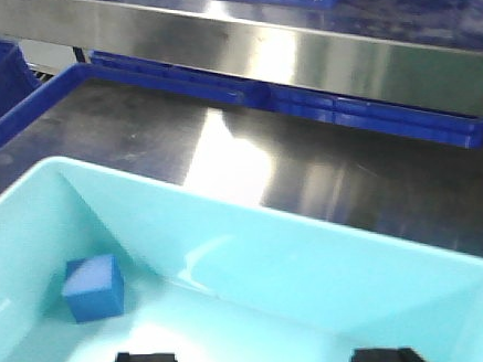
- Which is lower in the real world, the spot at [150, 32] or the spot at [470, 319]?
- The spot at [470, 319].
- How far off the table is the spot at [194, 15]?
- 0.108 meters.
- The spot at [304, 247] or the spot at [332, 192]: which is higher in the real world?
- The spot at [304, 247].
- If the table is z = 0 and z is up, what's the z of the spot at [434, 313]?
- 0.054 meters.
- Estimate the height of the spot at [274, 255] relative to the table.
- 0.068 meters.
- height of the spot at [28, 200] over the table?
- 0.091 meters.
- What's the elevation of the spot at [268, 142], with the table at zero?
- 0.000 meters.
